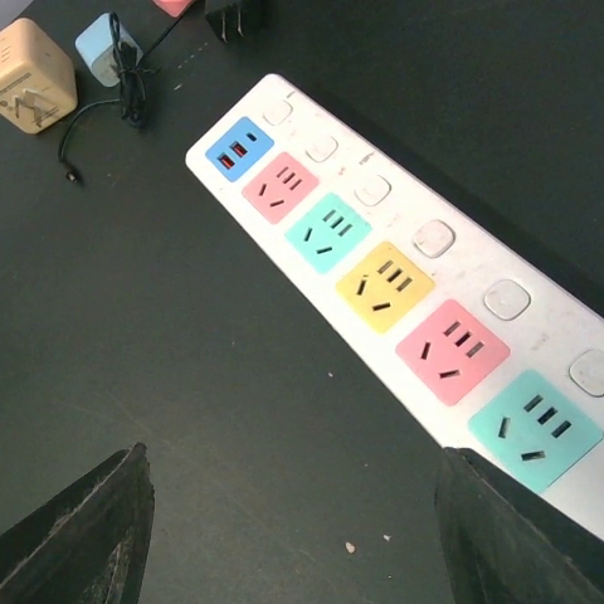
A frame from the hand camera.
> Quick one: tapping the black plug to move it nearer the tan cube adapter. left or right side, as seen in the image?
right
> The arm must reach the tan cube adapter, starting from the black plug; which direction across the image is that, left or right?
left
